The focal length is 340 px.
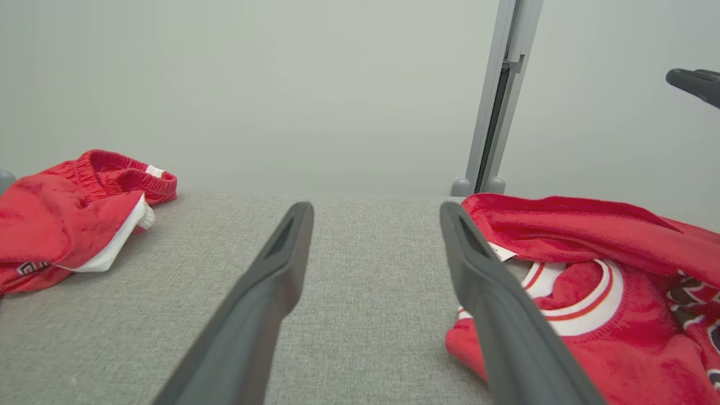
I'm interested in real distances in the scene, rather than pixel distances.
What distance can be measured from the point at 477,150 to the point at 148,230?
1.932 ft

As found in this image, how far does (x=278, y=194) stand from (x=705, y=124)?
88.0 centimetres

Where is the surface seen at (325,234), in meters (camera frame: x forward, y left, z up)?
(0.323, 0.033, -0.031)

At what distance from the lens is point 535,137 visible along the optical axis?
679mm

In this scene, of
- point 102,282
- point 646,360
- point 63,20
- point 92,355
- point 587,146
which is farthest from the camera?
point 587,146

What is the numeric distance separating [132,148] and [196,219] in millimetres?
461

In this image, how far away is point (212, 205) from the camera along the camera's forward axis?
381mm

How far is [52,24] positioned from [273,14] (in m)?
0.380

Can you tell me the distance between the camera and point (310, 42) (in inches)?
23.21

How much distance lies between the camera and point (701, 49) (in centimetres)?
56.4

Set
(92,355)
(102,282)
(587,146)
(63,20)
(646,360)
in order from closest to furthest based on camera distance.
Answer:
(646,360)
(92,355)
(102,282)
(63,20)
(587,146)

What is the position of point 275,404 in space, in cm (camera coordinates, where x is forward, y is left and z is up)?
(18.5, 4.5, -10.8)

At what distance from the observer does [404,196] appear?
0.405 m

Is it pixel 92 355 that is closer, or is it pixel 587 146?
pixel 92 355

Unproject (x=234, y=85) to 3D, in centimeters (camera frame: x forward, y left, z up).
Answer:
(62.8, 23.1, 21.6)

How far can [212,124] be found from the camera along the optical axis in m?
0.666

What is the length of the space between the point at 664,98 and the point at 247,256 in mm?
826

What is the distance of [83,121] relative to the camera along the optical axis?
66.3 cm

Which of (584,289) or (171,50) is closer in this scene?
(584,289)

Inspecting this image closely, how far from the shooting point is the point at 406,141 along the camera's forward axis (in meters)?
0.677

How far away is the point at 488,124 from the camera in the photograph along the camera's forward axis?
668 mm

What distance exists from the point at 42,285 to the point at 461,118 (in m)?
0.630

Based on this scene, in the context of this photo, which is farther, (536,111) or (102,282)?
(536,111)
